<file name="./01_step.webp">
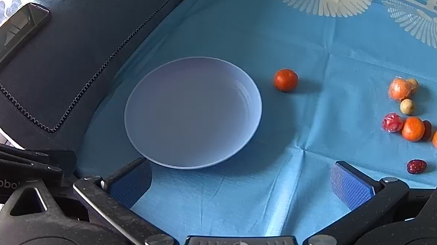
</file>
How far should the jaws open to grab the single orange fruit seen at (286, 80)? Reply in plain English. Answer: About 0.039 m, judging by the image.
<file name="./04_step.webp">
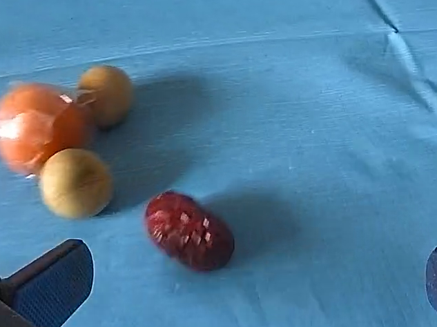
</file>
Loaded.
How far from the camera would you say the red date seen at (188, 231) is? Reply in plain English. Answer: Approximately 0.164 m.
